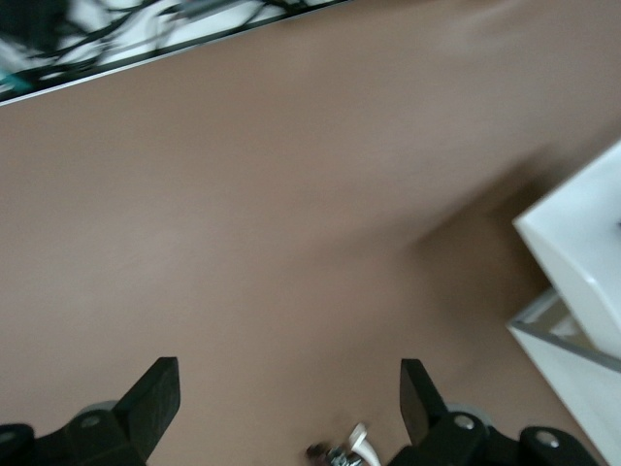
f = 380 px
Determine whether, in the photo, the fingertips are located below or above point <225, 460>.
The fingertips appear above point <225, 460> in the photo.

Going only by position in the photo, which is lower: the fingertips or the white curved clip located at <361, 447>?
The white curved clip located at <361, 447> is lower in the photo.

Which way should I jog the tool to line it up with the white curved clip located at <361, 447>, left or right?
I'd say right.

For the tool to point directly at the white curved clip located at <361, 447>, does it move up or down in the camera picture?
That's a move down.

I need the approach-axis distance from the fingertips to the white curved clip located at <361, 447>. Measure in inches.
13.7 inches along the approach axis.

